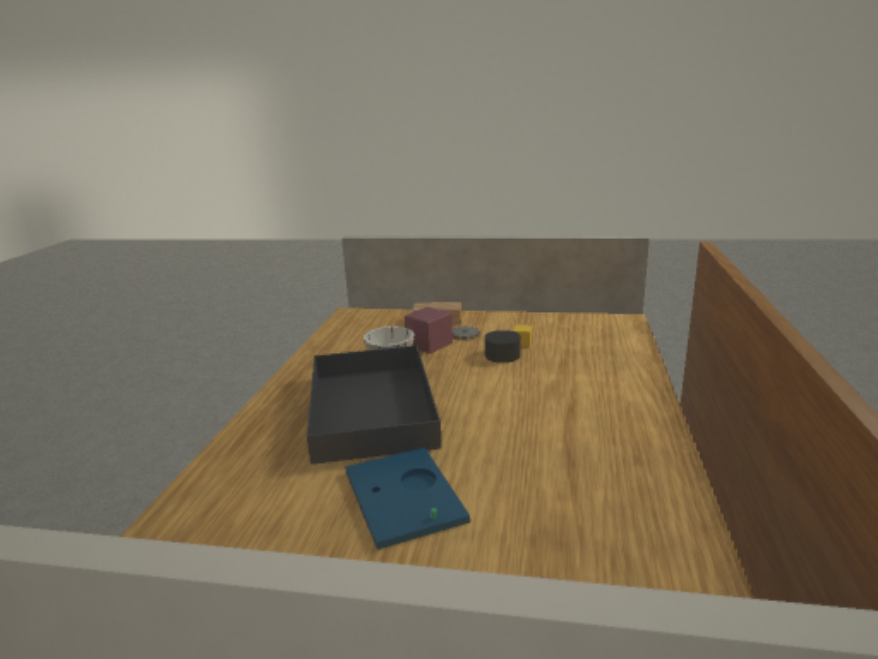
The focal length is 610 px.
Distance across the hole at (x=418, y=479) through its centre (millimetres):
41
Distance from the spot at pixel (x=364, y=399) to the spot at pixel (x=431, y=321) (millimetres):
197
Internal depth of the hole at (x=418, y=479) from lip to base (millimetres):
8
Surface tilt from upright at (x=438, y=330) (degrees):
1
